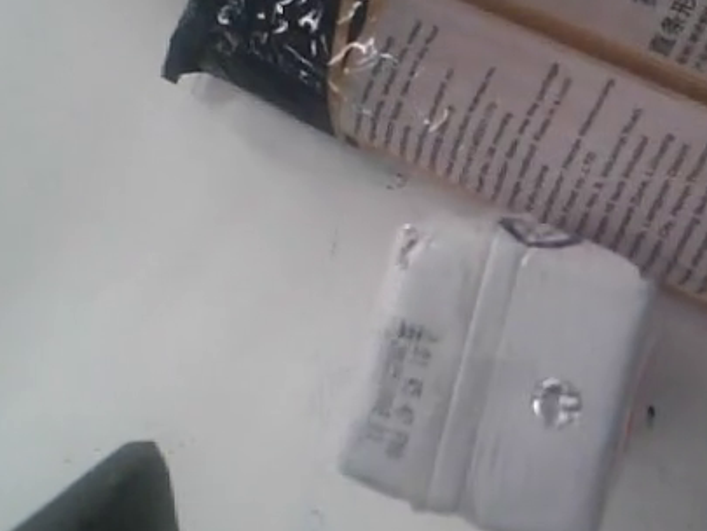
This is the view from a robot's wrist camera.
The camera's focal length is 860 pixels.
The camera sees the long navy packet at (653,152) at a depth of 19.6cm.
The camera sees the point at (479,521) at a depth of 13.0cm.
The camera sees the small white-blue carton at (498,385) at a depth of 13.0cm.
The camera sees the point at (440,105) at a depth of 21.4cm.
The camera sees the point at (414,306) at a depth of 13.5cm.
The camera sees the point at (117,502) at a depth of 10.4cm.
